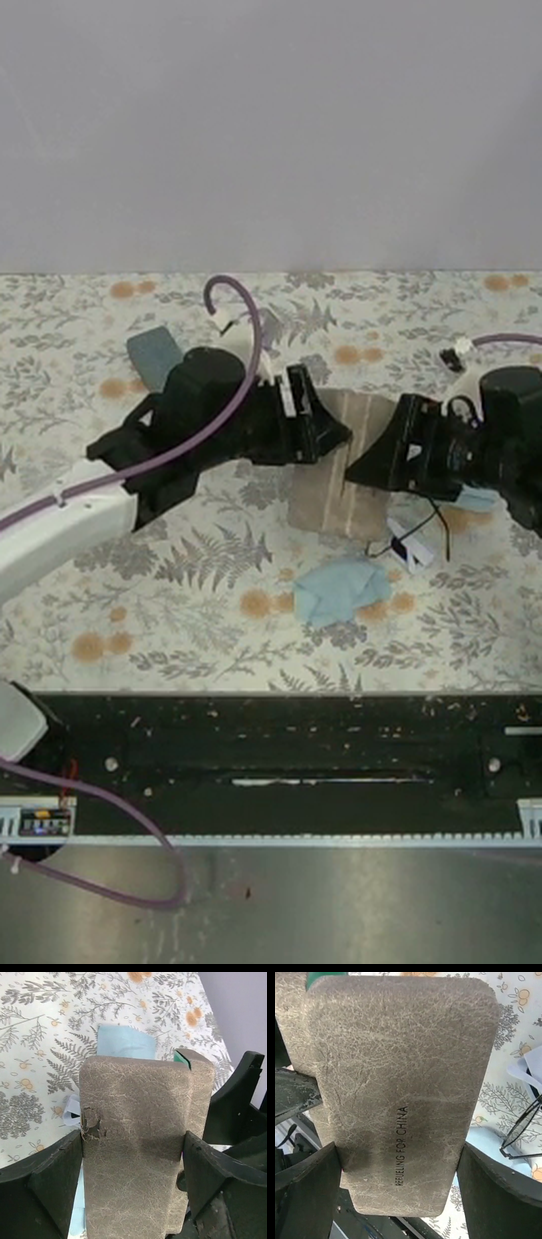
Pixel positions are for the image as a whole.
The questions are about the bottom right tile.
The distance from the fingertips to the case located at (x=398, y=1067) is 67 mm.
